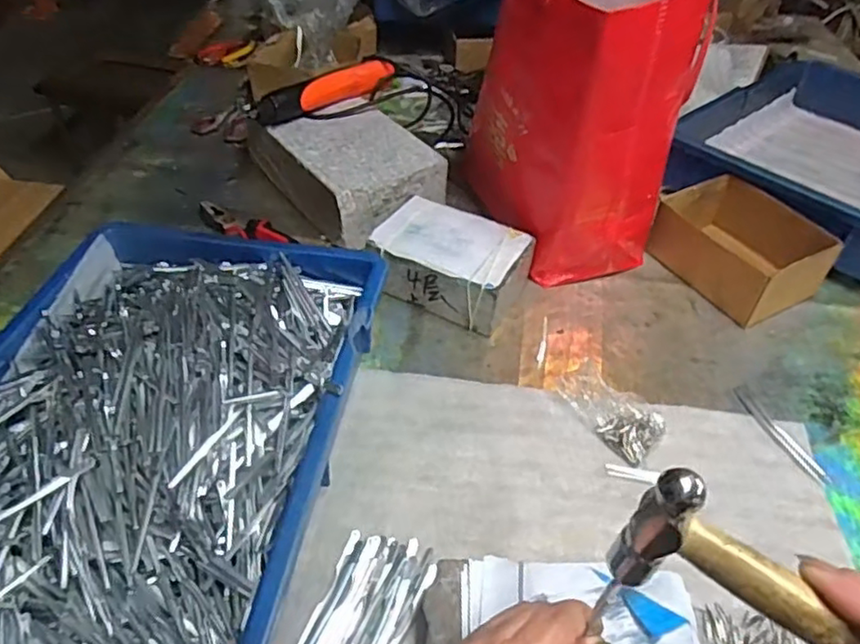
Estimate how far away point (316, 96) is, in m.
0.781
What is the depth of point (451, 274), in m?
0.644
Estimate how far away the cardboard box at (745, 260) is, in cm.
70.7
